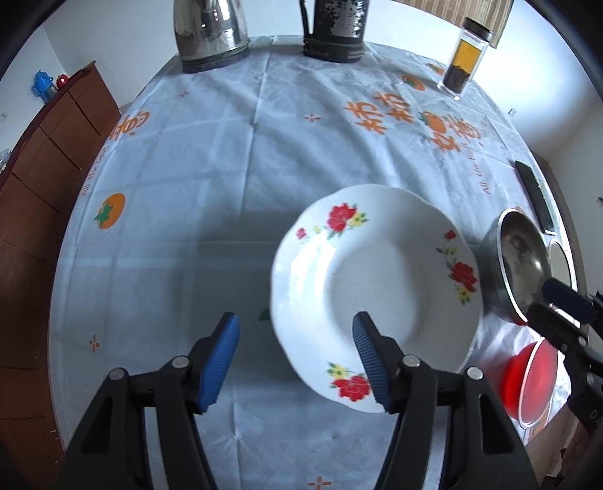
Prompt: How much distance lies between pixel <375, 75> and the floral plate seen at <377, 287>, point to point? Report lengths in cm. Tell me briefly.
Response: 42.1 cm or so.

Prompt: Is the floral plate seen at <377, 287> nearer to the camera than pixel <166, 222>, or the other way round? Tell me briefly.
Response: The floral plate seen at <377, 287> is nearer the lens.

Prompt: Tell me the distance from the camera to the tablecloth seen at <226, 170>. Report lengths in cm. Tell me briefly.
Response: Depth: 23.8 cm.

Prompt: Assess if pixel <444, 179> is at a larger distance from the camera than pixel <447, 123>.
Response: no

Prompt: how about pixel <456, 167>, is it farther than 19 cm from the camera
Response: yes

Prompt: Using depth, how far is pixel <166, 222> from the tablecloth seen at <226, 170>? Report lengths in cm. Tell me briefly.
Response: About 8.8 cm apart.

